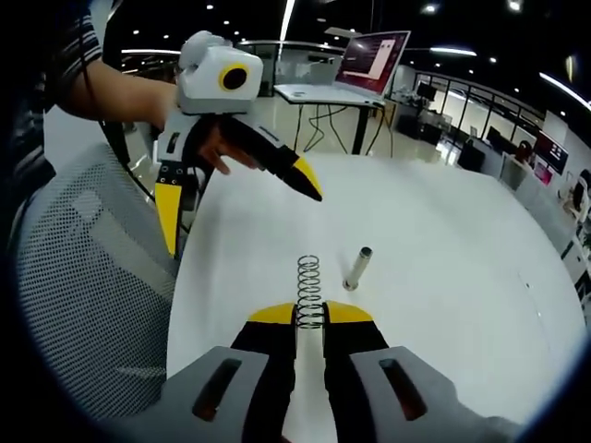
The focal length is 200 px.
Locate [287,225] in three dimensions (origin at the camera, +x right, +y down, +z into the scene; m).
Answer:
(-0.022, 0.009, 0.270)

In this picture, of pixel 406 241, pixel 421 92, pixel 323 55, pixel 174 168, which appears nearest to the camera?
pixel 174 168

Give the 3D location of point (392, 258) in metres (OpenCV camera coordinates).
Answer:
(0.119, 0.053, 0.236)

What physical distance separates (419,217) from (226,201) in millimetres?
339

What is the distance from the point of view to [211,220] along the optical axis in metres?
0.265

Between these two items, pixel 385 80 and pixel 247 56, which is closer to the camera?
pixel 247 56

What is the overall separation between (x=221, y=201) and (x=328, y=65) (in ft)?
19.564

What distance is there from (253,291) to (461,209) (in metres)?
0.473

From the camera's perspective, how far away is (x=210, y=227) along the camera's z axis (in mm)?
254

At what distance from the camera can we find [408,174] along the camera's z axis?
448mm

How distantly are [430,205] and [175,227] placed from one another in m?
0.428

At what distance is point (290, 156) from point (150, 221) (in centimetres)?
18.4

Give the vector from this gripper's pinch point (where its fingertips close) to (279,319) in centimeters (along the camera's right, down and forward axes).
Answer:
(-1.6, -1.1, -3.7)

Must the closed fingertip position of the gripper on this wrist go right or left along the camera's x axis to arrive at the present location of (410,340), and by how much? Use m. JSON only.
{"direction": "right", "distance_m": 0.107}

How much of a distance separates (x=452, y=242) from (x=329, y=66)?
19.594 feet

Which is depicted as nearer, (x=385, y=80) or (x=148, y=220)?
(x=148, y=220)

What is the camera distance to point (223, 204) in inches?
11.59

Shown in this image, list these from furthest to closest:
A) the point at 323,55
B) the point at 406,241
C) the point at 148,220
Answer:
1. the point at 323,55
2. the point at 406,241
3. the point at 148,220

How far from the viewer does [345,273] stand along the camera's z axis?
0.216 m

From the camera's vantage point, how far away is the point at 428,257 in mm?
240

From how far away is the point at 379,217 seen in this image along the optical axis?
0.302 metres

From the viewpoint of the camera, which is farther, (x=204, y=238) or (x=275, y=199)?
(x=275, y=199)

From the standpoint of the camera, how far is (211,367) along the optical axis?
44 mm

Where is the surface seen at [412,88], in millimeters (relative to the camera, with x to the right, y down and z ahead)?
(3275, -3939, 4204)

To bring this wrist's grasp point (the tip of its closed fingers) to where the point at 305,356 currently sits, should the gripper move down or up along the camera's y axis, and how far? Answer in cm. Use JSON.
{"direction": "down", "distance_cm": 6.0}

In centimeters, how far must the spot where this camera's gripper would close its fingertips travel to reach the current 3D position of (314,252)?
11.4

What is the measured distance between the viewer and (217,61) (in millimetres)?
108
